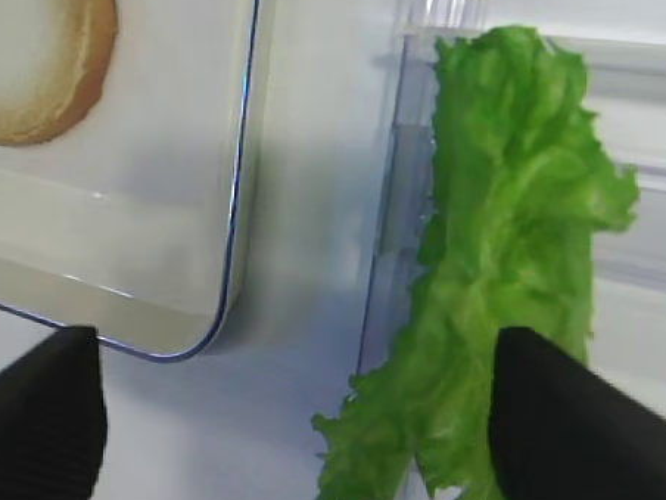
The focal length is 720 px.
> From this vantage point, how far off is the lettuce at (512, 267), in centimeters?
15 centimeters.
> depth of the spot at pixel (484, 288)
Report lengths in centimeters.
15 centimeters.
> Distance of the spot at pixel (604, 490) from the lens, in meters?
0.09 meters.
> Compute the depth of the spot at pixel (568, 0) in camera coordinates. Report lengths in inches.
8 inches.
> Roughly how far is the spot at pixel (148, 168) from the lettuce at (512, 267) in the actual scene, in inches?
7 inches.
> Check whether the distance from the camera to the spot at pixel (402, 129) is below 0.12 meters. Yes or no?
No.
